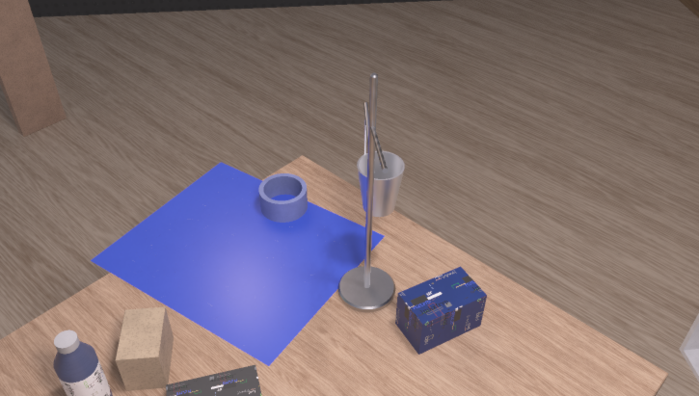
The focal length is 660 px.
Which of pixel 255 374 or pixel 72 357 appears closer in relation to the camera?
pixel 72 357

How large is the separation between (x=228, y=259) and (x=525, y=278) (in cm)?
151.6

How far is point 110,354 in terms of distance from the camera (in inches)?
42.11

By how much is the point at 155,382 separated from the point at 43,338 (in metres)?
0.228

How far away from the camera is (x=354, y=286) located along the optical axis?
1.162 m

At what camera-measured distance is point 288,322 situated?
1.119 m

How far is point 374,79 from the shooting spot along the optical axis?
886 millimetres

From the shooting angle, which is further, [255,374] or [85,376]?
[255,374]

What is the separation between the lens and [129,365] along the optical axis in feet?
3.206

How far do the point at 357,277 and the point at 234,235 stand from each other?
263 mm

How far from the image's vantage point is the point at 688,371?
214.9cm

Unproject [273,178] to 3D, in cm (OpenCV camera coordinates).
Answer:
(-15.3, -3.9, 133.4)

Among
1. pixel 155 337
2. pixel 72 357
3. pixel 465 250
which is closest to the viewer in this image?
pixel 72 357

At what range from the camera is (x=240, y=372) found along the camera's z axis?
3.354ft

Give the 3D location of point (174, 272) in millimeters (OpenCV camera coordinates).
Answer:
(-317, 134, 1205)

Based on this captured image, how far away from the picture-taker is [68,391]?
0.941 meters

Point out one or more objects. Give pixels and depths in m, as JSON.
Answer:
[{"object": "box", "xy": [145, 349], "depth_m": 0.980}, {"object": "bottle", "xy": [81, 376], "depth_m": 0.922}]

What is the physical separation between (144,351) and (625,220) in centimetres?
224.0
